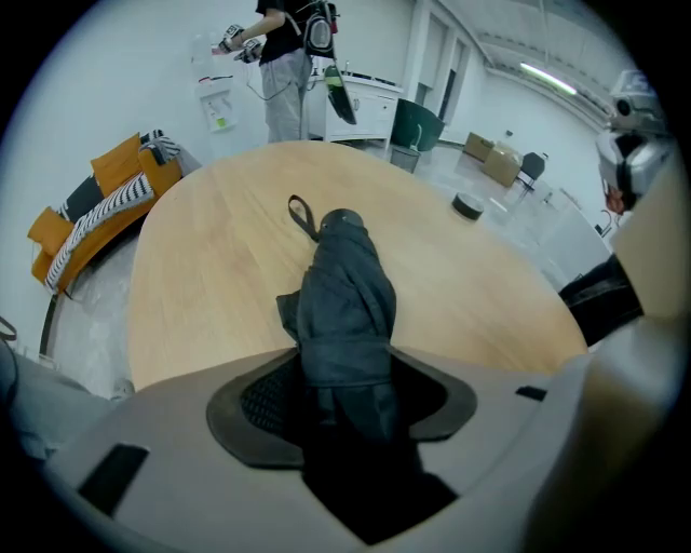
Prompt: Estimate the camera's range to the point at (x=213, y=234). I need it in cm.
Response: 16.3 cm

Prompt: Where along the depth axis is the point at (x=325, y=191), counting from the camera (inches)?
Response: 8.9 in

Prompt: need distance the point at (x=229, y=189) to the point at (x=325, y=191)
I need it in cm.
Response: 16.6 cm

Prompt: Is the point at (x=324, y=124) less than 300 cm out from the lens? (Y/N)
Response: Y

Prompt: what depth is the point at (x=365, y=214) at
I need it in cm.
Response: 20.1 cm

